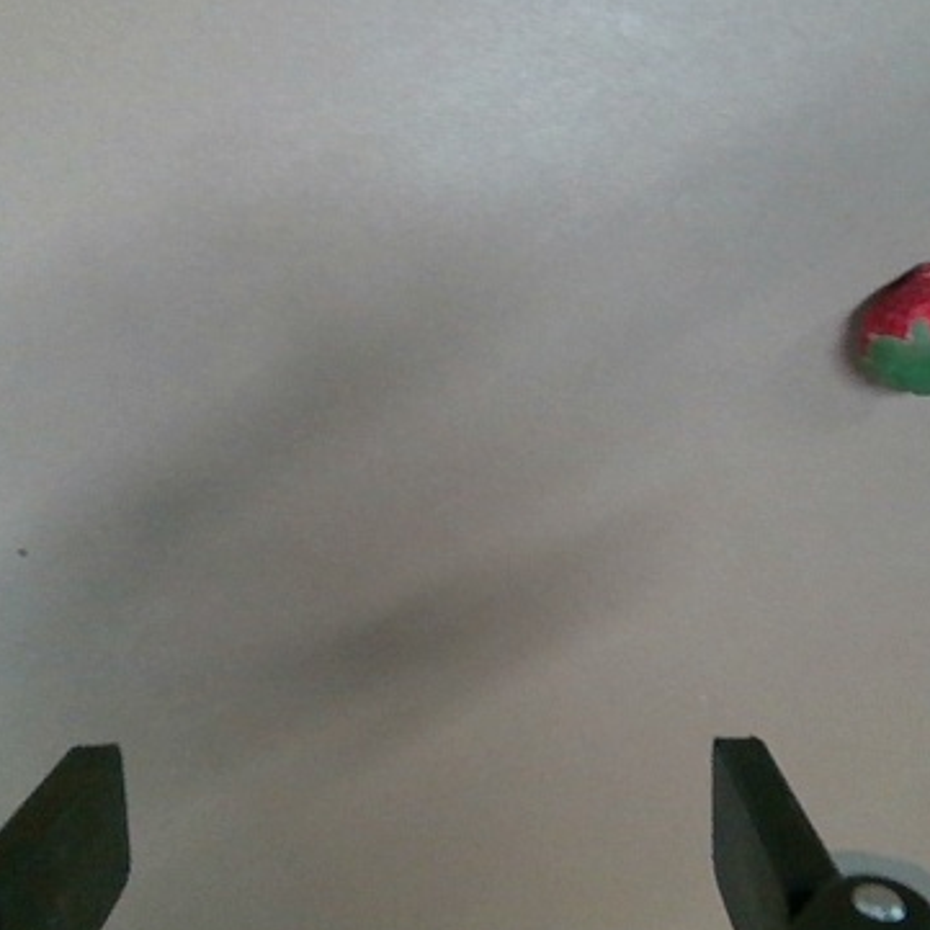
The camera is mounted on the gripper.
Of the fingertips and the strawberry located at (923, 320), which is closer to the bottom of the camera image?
the fingertips
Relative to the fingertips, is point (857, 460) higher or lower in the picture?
higher
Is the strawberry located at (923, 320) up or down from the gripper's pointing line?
up
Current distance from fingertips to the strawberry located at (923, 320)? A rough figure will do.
0.18 m
